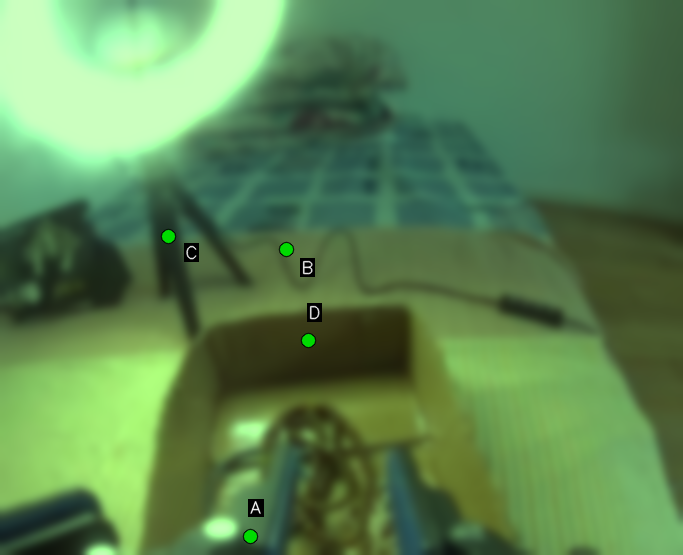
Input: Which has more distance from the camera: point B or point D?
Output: I think point B.
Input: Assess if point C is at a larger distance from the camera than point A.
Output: Yes.
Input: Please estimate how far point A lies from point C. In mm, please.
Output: Around 344 mm, point to point.
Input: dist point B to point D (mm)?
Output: 247 mm
